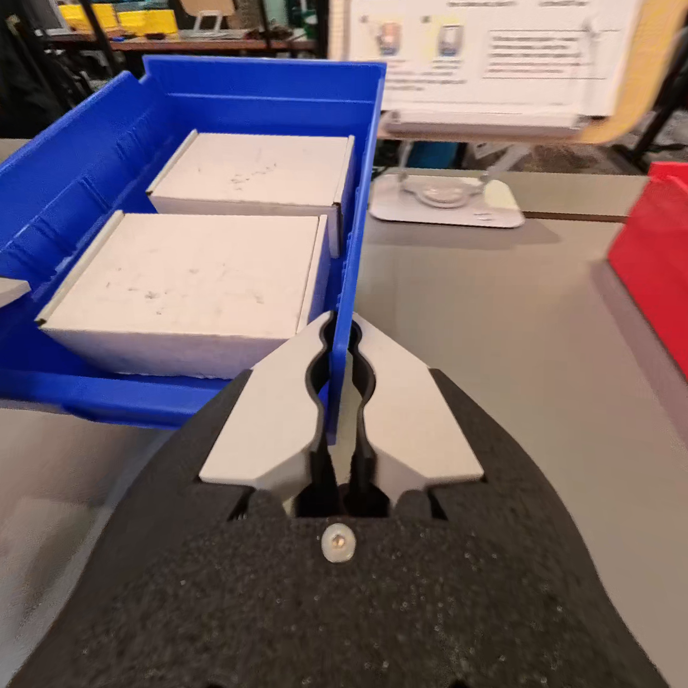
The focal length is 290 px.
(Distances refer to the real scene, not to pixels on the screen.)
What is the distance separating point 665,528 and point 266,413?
0.886 feet

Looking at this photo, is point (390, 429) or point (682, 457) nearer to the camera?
point (390, 429)

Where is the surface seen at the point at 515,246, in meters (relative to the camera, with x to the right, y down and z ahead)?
(0.231, -0.131, 0.389)

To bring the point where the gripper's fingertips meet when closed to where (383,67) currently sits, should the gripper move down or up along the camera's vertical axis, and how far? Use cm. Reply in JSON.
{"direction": "up", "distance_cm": 21.0}

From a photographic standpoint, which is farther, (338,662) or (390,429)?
(390,429)

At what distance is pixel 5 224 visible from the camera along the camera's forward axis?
0.164m

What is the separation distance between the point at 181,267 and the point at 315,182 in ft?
0.403

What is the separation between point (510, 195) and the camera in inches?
18.75

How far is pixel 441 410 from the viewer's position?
0.080 m

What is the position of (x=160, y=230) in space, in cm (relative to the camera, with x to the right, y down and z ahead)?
(-13.0, -8.0, 20.4)

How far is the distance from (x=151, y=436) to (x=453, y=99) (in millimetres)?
444

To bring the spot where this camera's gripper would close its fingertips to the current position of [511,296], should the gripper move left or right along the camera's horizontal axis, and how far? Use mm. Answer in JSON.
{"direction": "right", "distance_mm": 191}

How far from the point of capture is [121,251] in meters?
0.193

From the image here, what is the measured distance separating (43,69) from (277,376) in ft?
4.659

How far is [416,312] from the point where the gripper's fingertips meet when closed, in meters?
0.180

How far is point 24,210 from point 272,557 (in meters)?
0.245

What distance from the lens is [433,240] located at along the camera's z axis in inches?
15.76

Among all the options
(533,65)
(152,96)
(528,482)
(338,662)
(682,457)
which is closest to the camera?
(338,662)

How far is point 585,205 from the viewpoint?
0.456 m

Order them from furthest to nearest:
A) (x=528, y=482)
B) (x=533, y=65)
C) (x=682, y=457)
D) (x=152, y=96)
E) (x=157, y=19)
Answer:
(x=157, y=19) → (x=533, y=65) → (x=152, y=96) → (x=682, y=457) → (x=528, y=482)

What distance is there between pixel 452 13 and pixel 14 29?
4.014ft

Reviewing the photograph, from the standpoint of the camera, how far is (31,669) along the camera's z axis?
0.132 ft

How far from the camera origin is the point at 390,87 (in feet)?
1.040

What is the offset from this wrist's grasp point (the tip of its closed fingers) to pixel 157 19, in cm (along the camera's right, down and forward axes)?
(-124.2, -215.0, 177.2)

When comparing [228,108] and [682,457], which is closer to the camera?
[682,457]

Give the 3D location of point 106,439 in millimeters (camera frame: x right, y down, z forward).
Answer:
(-188, 75, 228)

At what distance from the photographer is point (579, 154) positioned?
2262 millimetres
